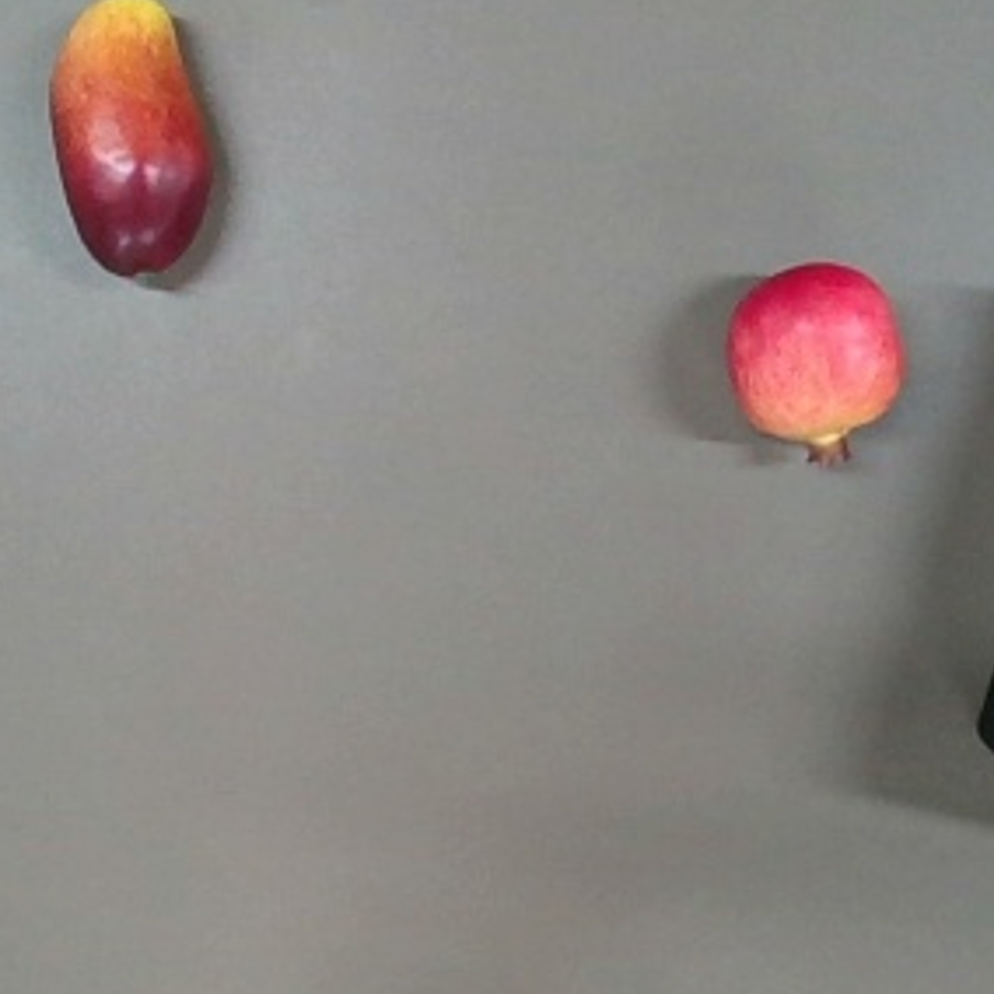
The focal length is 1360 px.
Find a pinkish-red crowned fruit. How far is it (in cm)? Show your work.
Pixel: (813, 344)
Edges: (753, 425), (874, 284)
Size in the image = √((874 − 753)² + (425 − 284)²) = 186 px
Actual size ≈ 7.7 cm
Distance = focal length × actual size ÷ size in the image = 1360 × 7.7 ÷ 186 = 56.3 cm
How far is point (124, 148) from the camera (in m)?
0.585
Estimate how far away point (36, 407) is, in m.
0.659
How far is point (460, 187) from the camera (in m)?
0.637
